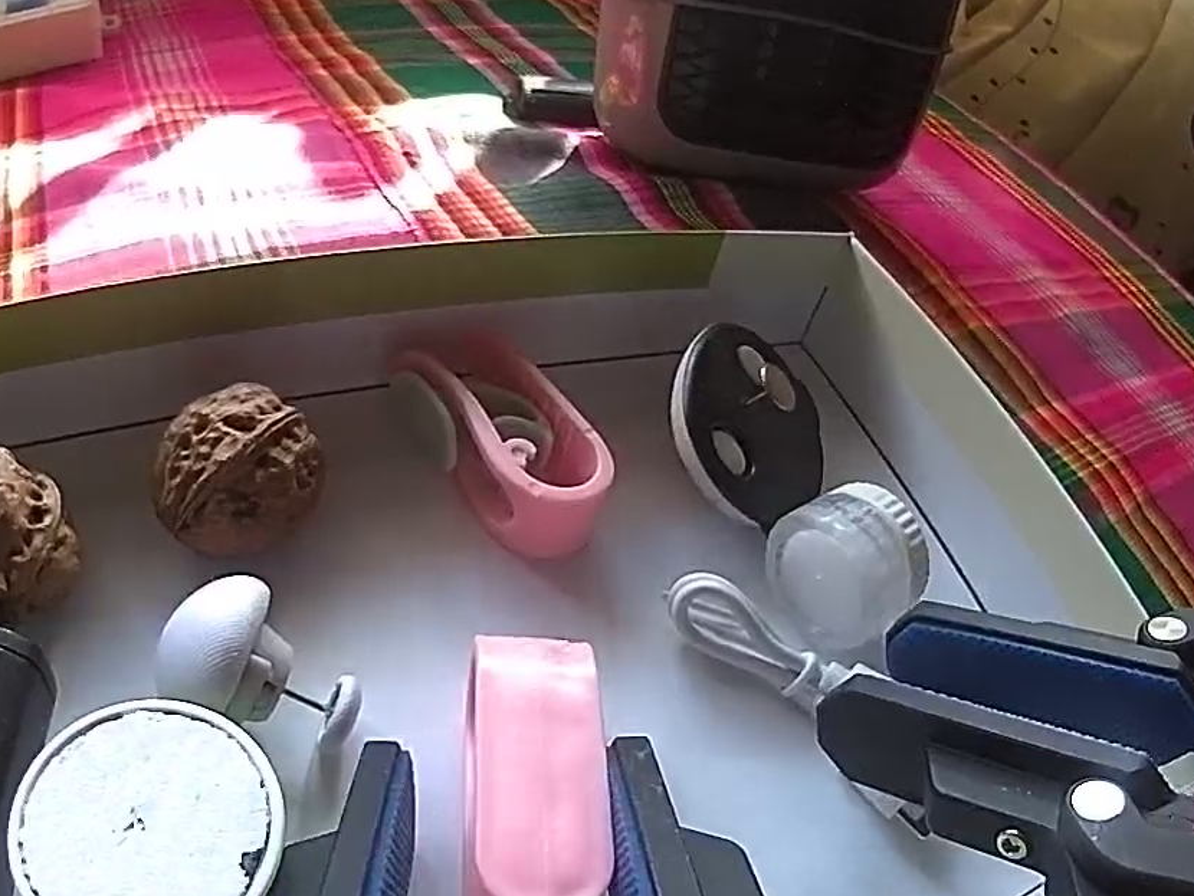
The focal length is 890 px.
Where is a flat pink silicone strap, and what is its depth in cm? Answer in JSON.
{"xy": [535, 787], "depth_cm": 10.5}
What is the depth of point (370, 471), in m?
0.17
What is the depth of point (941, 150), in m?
0.35
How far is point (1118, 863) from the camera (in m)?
0.08
